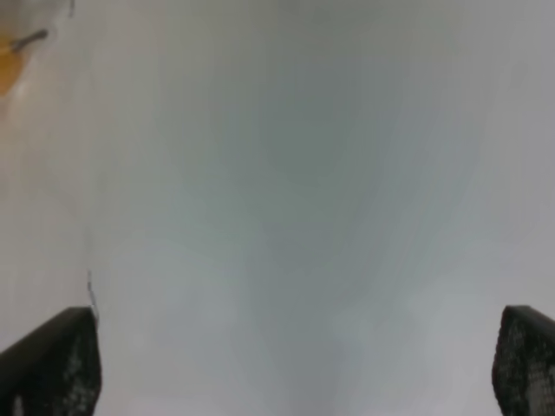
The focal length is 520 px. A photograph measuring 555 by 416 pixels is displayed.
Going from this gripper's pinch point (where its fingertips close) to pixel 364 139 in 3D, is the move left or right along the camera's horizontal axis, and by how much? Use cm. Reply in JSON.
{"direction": "right", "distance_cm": 4.3}

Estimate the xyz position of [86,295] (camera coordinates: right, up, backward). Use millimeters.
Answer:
(-114, -50, -317)

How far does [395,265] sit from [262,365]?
101 mm

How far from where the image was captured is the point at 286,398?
0.32 m

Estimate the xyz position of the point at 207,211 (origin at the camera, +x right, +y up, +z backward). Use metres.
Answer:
(-0.039, 0.000, -0.298)

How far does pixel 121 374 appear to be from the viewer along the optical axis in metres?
0.33

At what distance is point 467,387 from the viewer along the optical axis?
310mm

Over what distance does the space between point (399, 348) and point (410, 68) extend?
15.9cm

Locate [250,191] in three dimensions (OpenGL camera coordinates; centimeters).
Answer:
(-1.4, 1.1, -29.3)

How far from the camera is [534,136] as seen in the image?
27.4 centimetres

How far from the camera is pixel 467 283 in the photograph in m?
0.29

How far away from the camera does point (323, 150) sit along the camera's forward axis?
28.4 cm

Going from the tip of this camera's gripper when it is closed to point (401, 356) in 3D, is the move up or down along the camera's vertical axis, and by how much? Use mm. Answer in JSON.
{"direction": "down", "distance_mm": 55}

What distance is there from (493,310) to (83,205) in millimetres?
241

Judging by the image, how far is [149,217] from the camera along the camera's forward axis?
0.990 ft

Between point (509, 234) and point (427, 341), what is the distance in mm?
76

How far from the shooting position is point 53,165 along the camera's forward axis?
0.30 metres

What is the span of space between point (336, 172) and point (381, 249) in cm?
5.1

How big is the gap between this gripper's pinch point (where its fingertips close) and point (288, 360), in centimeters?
20.5

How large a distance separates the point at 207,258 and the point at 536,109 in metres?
0.19

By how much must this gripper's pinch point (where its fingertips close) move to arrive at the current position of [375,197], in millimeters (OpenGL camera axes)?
(50, 39, -168)

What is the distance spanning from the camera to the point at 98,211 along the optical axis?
0.996ft
